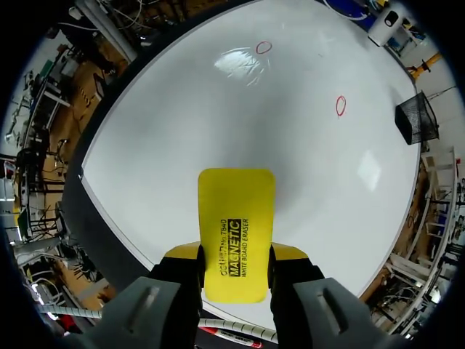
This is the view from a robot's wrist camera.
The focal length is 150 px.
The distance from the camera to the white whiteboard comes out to 17.5 cm.
